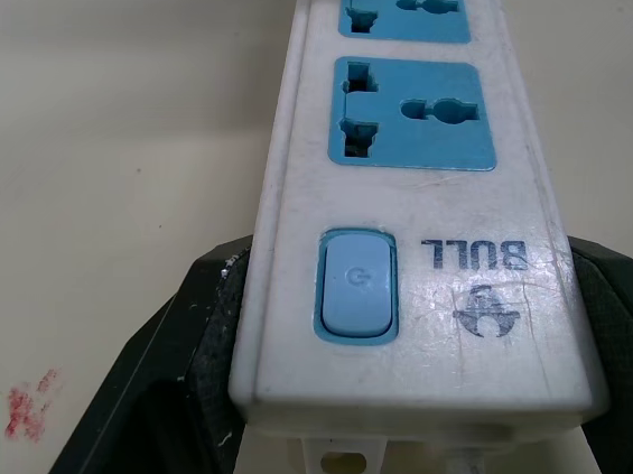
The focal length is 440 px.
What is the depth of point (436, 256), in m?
0.075
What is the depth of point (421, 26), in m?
0.111
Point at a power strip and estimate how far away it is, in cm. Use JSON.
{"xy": [415, 312], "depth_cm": 6.9}
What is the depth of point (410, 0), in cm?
11.8
